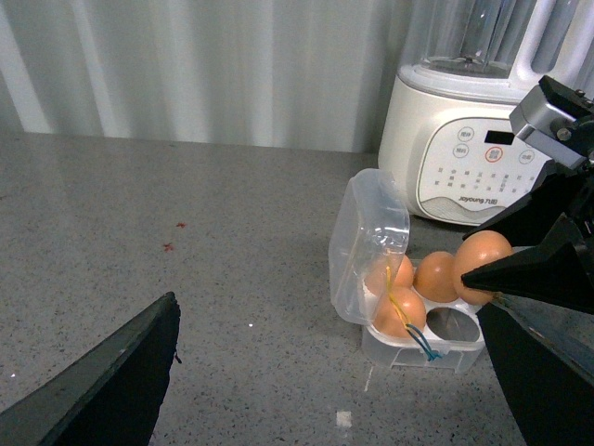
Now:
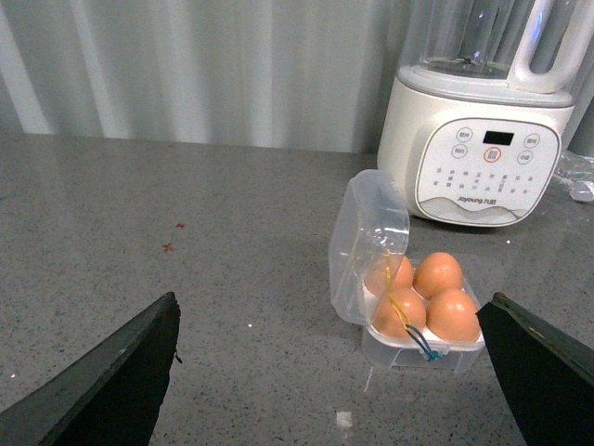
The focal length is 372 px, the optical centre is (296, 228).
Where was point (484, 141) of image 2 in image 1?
[486, 141]
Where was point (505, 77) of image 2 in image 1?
[506, 76]
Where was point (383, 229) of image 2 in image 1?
[383, 229]
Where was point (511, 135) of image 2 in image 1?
[513, 134]
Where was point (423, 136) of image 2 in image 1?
[425, 135]
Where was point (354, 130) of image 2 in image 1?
[354, 130]
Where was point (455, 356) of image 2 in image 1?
[455, 356]
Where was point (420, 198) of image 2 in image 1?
[421, 197]
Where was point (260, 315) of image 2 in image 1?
[261, 315]
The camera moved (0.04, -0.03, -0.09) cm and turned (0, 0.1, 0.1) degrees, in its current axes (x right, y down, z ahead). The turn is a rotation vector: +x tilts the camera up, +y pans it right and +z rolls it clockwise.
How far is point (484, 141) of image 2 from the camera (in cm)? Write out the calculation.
In image 1: (486, 141)
Lens distortion: small
Without the rotation = (486, 141) rotated by (0, -0.1, -0.1) degrees = (485, 141)
Parallax in x = 485 − 484 = 1 px, too small to triangulate
Depth ≈ 40.5 cm
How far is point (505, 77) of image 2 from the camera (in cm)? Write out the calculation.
In image 1: (506, 76)
Lens distortion: small
Without the rotation = (506, 76) rotated by (0, -0.1, -0.1) degrees = (505, 76)
Parallax in y = 76 − 77 = -1 px, too small to triangulate
Depth ≈ 43.8 cm
